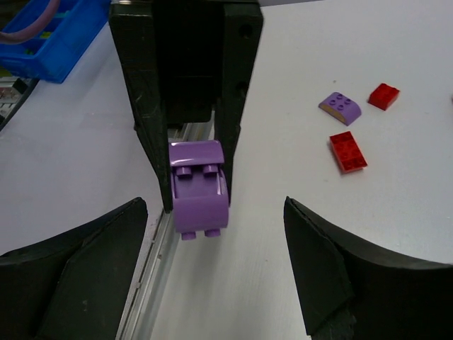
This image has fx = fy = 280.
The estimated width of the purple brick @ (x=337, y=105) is 0.035 m.
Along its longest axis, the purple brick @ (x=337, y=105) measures 0.059 m.
